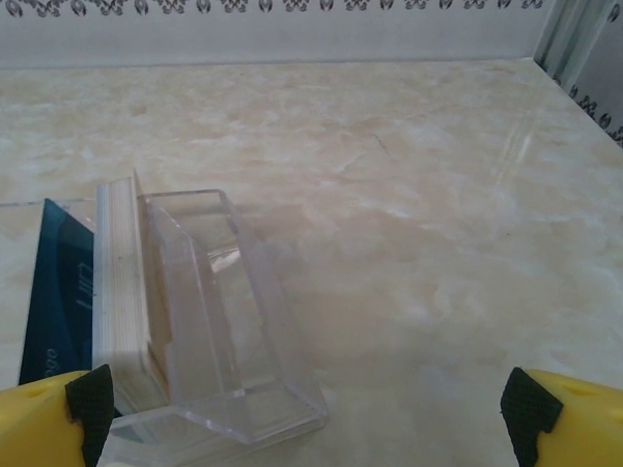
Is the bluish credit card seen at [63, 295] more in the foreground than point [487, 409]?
yes
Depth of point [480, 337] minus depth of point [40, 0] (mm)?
-184 mm
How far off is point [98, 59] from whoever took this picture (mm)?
414 mm
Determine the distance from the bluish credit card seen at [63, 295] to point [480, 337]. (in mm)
175 mm
